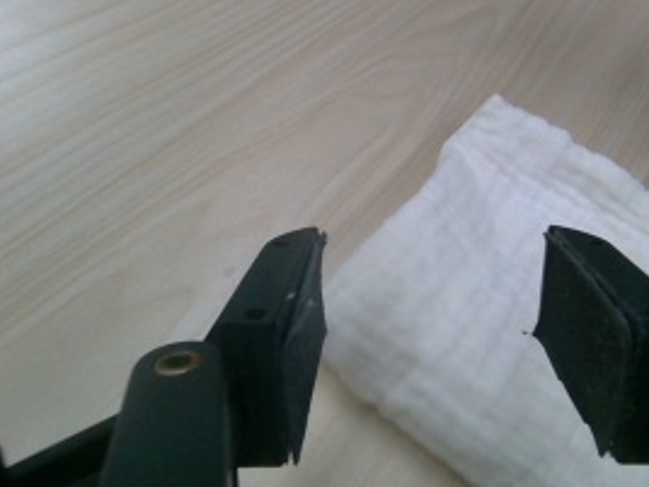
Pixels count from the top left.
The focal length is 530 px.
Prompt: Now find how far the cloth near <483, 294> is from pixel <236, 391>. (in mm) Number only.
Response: 126

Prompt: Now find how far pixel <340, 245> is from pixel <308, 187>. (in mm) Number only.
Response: 29

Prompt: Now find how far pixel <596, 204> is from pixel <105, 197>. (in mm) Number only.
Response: 194

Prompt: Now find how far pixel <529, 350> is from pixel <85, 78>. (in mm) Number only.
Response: 207

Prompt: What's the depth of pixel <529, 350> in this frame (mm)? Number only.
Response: 170

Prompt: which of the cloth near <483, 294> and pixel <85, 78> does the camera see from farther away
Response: pixel <85, 78>

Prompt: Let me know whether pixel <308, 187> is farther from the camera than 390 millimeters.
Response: no

